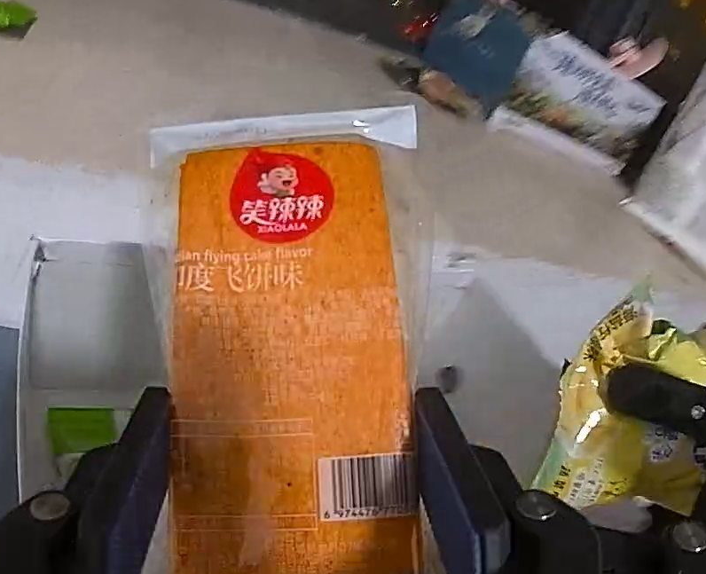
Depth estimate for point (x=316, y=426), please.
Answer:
10.0 centimeters or so.
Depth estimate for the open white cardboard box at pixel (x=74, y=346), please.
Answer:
27.2 centimeters or so.
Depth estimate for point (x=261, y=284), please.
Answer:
10.9 centimeters or so.
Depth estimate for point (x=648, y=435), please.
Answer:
17.9 centimeters or so.
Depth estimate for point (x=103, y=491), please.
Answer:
7.7 centimeters or so.
